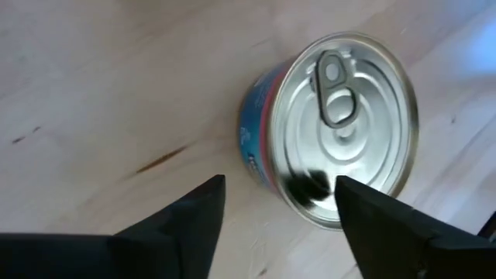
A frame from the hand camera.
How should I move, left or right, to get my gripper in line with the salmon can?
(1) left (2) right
(2)
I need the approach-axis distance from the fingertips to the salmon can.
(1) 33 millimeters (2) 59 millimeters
(1)
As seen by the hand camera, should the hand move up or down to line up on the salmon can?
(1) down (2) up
(2)
